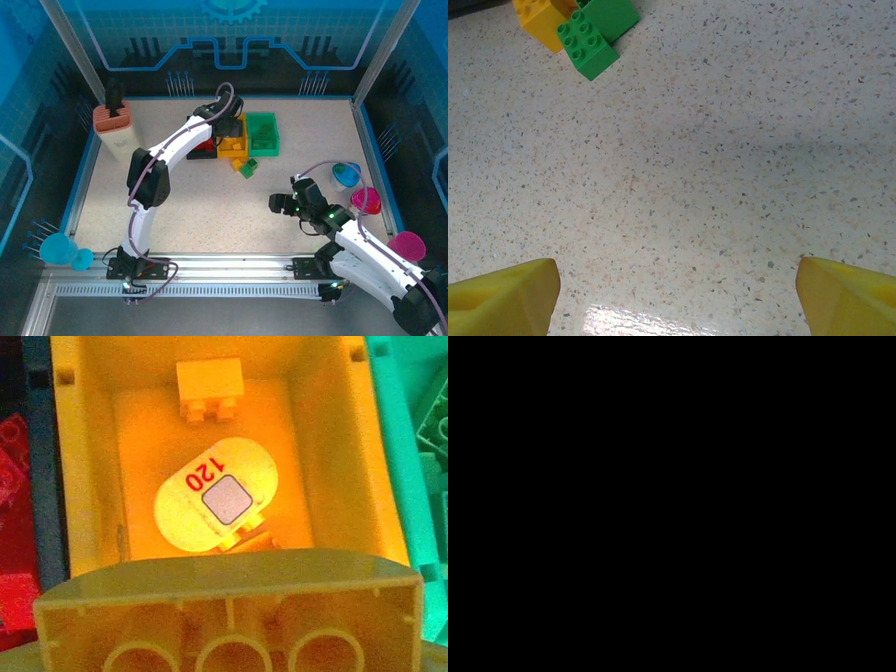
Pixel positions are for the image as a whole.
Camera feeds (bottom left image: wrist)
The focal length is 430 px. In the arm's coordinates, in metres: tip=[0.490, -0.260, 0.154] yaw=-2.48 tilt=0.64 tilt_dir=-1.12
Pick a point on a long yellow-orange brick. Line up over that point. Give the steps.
Long yellow-orange brick: pixel (232, 602)
Spot straight below the gripper: (237, 659)
Gap right in the image ≈ -0.005 m
Gap up in the image ≈ 0.015 m
Image right, in the arm's axes = (cos(yaw), sin(yaw)) = (cos(-2.48), sin(-2.48)) = (-0.789, -0.614)
Image up, in the arm's axes = (-sin(yaw), cos(yaw)) = (0.614, -0.789)
Move = gap right × image right + gap up × image up = -0.005 × (-0.789, -0.614) + 0.015 × (0.614, -0.789) = (0.013, -0.009) m
New position = tip + move = (0.490, -0.260) + (0.013, -0.009) = (0.503, -0.269) m
Distance to move = √(0.013² + (-0.009)²) = 0.016 m
Already lined up (within 0.02 m)? 0.016 < 0.02, so yes
